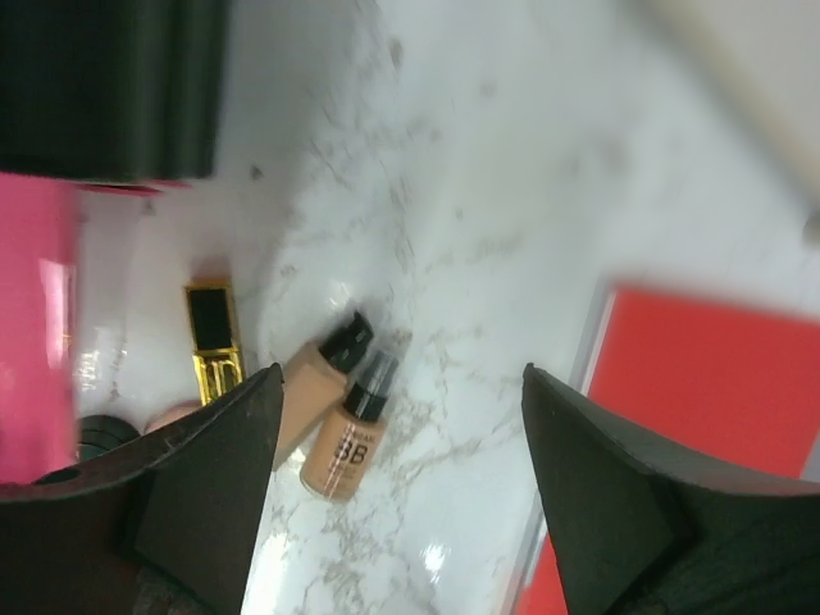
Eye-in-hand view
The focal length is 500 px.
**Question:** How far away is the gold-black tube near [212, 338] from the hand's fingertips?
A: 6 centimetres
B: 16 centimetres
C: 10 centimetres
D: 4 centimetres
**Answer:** B

